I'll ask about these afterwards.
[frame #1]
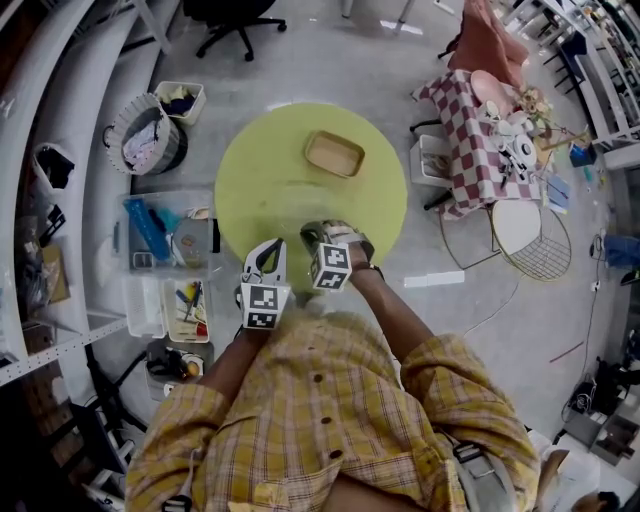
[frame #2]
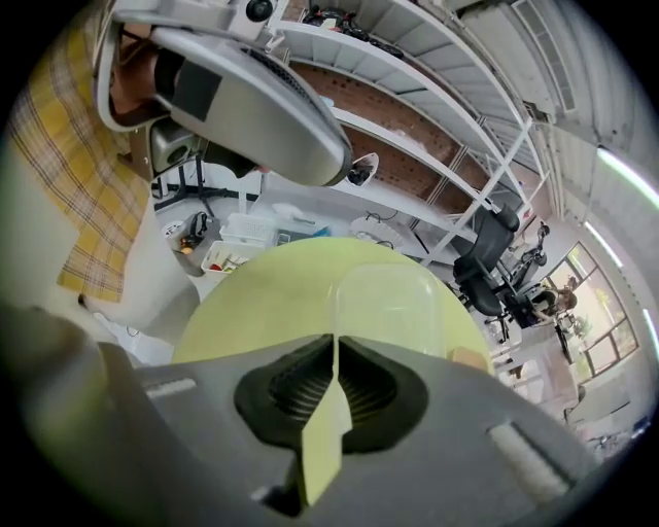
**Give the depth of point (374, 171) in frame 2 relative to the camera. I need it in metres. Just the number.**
1.038

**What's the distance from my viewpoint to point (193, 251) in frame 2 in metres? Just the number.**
0.711

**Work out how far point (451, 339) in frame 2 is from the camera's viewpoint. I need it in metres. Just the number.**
0.262

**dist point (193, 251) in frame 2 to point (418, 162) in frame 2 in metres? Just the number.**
2.196

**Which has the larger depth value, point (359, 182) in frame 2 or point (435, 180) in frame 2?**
point (435, 180) in frame 2

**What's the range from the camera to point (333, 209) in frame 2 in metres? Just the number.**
1.663

